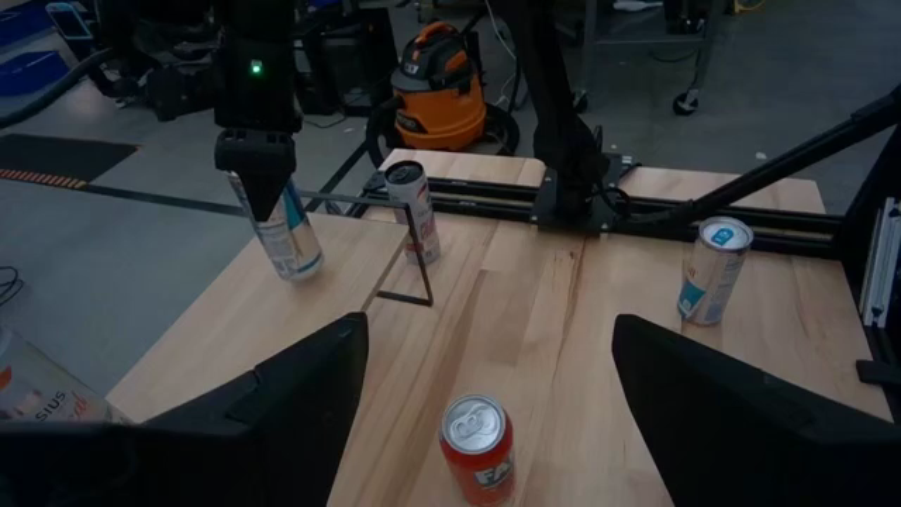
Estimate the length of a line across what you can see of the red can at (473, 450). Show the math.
Actual span ≈ 5.8 cm
Opposite edges: (443, 451), (511, 449)
Span in the image = √((511 - 443)² + (451 - 449)²) = 68 px
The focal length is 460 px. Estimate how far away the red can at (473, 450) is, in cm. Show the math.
Distance = focal length × actual span / span in the image = 460 × 5.8 / 68 = 39.2 cm
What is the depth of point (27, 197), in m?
2.93
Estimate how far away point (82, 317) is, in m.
2.05
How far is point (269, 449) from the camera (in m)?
0.06
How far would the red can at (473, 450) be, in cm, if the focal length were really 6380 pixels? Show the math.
Distance = focal length × actual span / span in the image = 6380 × 5.8 / 68 = 544.2 cm
